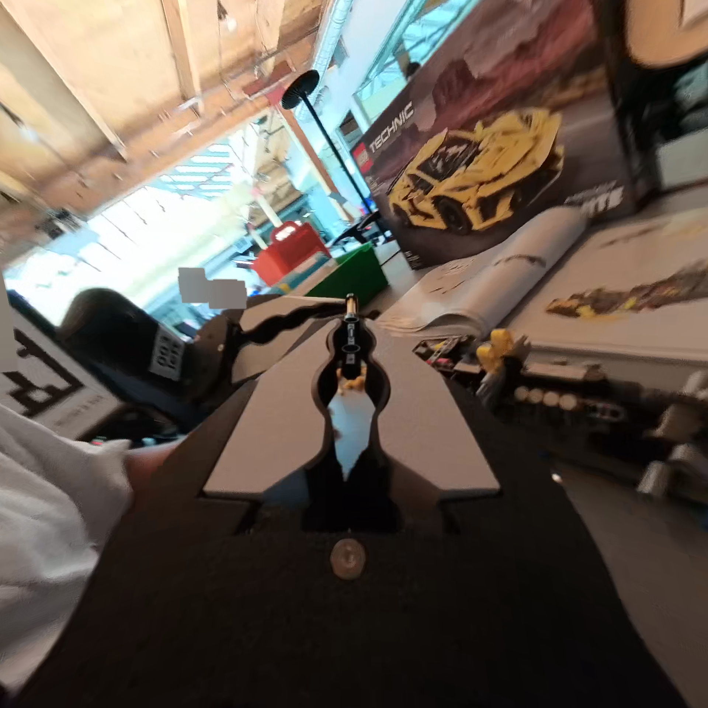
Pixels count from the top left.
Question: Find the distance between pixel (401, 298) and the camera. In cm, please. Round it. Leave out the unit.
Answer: 55

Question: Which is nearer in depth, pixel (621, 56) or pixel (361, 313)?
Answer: pixel (621, 56)

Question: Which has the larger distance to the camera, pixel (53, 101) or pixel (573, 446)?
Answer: pixel (53, 101)

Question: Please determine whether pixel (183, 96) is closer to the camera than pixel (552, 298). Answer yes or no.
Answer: no

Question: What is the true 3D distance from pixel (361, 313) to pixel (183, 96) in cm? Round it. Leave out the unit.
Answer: 545

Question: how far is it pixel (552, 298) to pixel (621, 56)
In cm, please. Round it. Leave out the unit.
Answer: 23

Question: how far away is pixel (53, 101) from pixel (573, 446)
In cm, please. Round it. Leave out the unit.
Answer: 504

